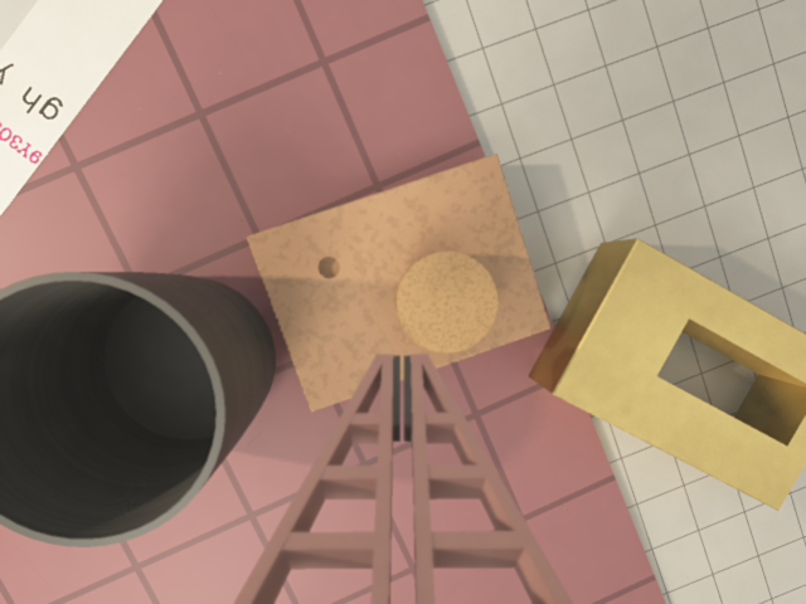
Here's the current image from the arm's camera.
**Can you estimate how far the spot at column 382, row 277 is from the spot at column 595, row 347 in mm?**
78mm

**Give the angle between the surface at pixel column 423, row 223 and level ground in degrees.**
0 deg

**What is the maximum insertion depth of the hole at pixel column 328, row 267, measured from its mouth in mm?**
3mm

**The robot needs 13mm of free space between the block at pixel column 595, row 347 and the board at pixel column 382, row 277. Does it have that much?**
No

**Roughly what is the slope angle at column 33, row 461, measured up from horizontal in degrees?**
90 deg

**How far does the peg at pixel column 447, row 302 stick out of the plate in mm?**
15mm

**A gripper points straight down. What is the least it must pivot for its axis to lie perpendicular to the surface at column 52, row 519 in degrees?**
90 deg

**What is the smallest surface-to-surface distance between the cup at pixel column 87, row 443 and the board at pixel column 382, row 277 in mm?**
7mm

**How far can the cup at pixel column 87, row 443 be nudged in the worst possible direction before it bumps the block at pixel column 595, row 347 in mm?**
99mm

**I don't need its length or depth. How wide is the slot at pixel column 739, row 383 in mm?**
23mm

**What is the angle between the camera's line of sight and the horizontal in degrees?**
84 deg

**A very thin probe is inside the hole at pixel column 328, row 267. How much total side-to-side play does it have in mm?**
8mm

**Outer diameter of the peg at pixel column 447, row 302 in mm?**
33mm

